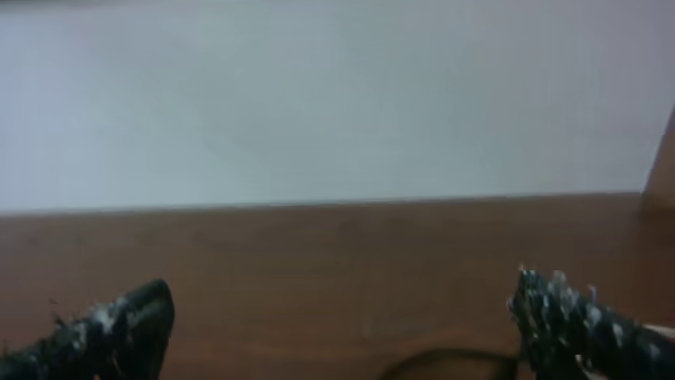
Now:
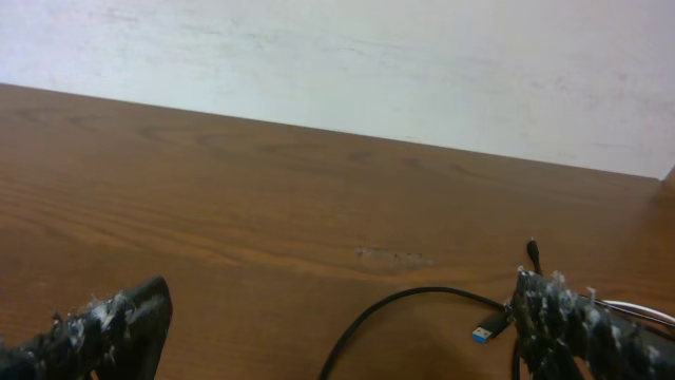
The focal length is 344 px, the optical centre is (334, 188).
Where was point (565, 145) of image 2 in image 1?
[542, 177]
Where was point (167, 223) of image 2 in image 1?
hidden
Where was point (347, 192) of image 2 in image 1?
[342, 265]
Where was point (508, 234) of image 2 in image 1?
[503, 279]
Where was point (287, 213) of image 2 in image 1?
[286, 298]
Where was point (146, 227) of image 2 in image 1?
hidden
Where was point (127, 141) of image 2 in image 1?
[128, 251]
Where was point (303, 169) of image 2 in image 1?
[297, 248]
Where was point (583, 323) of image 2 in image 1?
on the gripper
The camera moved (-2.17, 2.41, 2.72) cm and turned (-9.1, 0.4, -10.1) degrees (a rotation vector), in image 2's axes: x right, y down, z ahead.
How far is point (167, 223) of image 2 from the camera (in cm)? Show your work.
In image 1: hidden, so can't triangulate
Estimated depth ~ 35.9 cm
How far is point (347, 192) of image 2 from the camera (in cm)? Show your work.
In image 1: (342, 265)
Lens distortion: small
With the camera's turn undone = (342, 265) rotated by (9.1, -0.4, 10.1) degrees = (331, 209)
Shift in y = 209 - 192 = 17 px
Pixels from centre = 209 - 188 = 21 px
Depth = (focal length * move down - pixels from centre * move ahead) / shift = (344 * 2.41 - 21 * 2.72) / 17 = (829.04 - 57.12) / 17 = 771.92 / 17 = 45.4 cm
